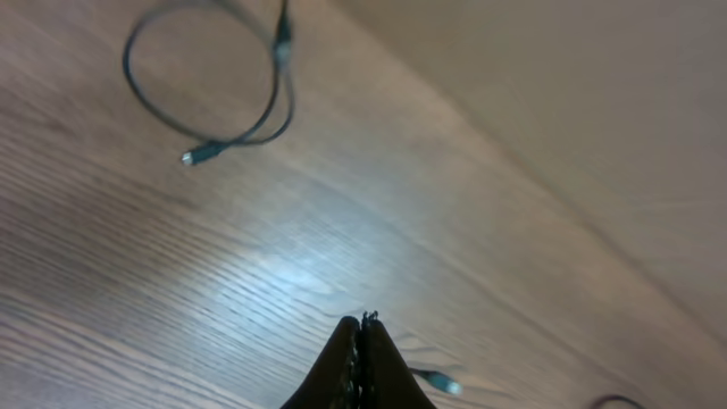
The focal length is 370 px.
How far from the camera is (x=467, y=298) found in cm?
42.5

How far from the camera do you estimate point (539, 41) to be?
0.315 m

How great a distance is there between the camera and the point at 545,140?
41.5 cm

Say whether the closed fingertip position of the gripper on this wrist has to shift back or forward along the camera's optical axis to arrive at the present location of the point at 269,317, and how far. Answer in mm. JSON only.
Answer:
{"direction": "forward", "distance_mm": 243}

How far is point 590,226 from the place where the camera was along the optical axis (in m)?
0.513

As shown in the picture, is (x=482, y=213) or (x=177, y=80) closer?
(x=177, y=80)

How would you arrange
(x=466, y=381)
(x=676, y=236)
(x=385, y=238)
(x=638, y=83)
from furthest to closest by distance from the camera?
(x=676, y=236) > (x=466, y=381) > (x=385, y=238) > (x=638, y=83)

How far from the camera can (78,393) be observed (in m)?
0.280

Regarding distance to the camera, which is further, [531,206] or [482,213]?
[531,206]

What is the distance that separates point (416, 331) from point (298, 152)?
0.738 ft

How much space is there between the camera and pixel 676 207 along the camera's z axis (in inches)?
15.86

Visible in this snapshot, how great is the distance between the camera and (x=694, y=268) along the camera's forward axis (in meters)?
0.485

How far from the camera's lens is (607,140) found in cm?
37.1

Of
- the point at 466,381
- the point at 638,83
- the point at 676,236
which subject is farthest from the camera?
the point at 676,236

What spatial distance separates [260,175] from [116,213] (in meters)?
0.120

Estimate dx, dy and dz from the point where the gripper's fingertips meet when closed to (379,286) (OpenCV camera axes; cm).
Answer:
(1.7, 5.1, 28.8)

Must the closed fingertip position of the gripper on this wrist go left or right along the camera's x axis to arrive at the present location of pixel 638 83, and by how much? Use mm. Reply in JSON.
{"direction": "right", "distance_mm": 228}

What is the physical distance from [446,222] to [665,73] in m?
0.231

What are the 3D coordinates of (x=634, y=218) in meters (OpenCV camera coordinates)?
(0.338, 0.017, 0.458)

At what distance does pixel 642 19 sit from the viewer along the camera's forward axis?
260 millimetres

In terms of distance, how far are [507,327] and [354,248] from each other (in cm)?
22.1

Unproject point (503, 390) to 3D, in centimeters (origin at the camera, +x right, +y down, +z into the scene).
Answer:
(16.6, 22.1, 43.7)

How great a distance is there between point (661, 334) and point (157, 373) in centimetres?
67.9

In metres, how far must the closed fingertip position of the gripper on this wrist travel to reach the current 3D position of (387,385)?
0.035

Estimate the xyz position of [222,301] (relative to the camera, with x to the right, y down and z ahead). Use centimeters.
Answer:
(-12.6, 8.5, 32.4)

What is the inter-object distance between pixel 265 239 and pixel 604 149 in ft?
1.174
